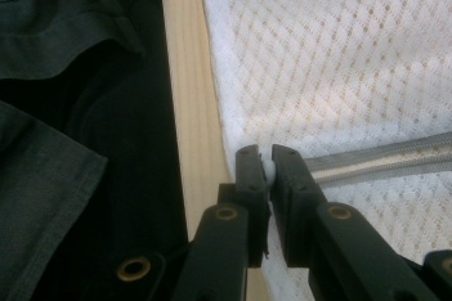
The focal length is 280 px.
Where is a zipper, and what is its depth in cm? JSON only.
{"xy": [419, 153], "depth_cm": 11.4}
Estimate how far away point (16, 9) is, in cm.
18.5
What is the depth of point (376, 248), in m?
0.06
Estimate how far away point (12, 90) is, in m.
0.17
